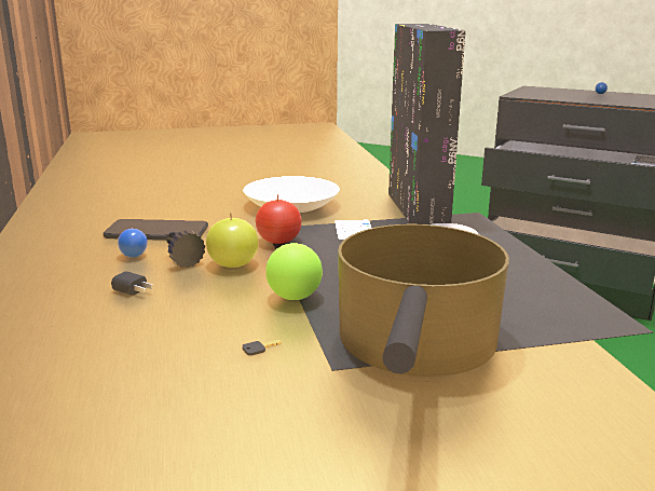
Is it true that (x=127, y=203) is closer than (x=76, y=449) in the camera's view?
No

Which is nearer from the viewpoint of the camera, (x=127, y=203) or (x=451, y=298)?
(x=451, y=298)

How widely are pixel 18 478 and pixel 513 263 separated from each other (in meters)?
0.645

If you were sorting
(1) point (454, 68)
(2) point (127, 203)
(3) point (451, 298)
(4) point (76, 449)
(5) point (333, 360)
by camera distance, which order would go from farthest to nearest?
(2) point (127, 203), (1) point (454, 68), (5) point (333, 360), (3) point (451, 298), (4) point (76, 449)

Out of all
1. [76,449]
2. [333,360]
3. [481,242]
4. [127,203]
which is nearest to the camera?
[76,449]

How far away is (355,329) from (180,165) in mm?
846

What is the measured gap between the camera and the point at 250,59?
1.751 meters

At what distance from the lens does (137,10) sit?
65.02 inches

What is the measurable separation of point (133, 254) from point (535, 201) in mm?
1743

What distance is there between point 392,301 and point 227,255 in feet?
0.996

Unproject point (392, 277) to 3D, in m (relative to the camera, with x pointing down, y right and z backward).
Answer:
(0.037, 0.075, -0.781)

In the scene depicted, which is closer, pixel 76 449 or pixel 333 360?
pixel 76 449

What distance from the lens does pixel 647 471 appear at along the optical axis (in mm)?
523

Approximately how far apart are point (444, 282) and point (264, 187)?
0.491 m

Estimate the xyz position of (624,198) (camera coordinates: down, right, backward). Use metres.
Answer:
(-0.144, 0.896, -2.064)

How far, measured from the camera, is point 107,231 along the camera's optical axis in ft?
3.266

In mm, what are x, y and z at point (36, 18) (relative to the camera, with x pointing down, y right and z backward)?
(-470, -604, -1379)

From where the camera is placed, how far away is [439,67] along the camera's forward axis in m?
0.941

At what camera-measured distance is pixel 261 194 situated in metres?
1.161

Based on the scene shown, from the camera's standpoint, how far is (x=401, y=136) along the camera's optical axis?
3.557 ft

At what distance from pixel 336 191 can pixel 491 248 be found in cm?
45.0

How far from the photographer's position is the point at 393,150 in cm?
115.0

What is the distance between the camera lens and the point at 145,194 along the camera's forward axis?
3.944 feet
